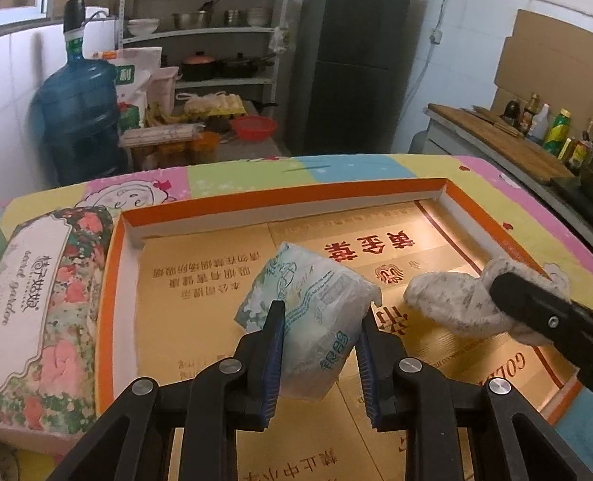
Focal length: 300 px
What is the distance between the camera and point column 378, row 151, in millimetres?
2063 millimetres.
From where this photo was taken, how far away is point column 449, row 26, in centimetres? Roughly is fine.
126 centimetres.
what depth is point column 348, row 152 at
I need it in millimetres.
1971 millimetres.
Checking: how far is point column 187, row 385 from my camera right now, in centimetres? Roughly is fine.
8 centimetres.
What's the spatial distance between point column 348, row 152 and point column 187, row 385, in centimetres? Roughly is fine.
204 centimetres.
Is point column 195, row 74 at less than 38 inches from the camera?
No.
